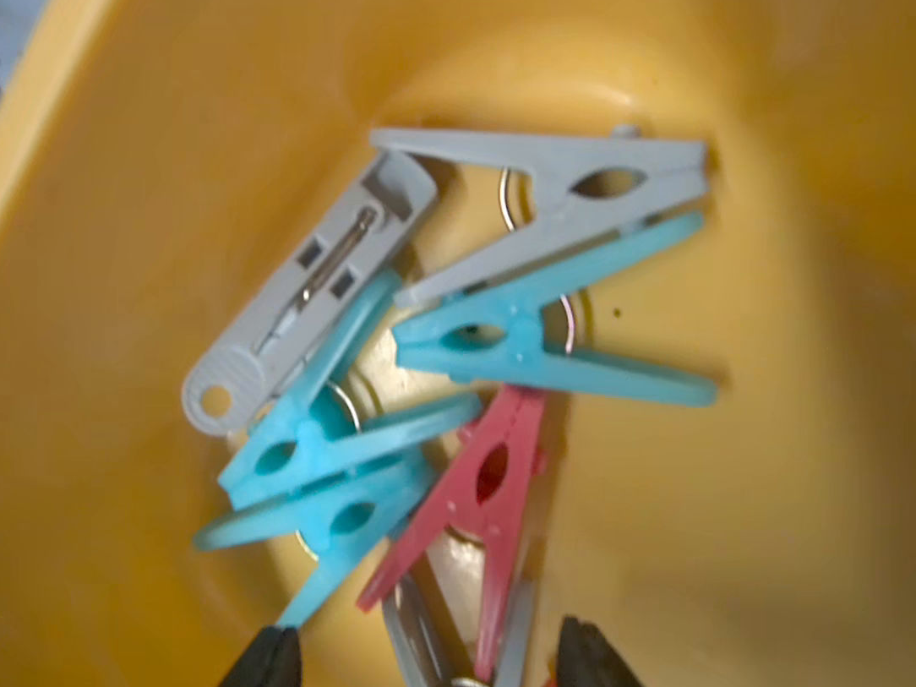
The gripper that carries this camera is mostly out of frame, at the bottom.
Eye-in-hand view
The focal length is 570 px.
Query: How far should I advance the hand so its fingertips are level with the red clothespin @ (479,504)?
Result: 1.9 cm.
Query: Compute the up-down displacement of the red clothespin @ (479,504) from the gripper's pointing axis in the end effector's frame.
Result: 1.4 cm up.
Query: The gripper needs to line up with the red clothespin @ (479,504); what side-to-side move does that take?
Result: 0.8 cm right.
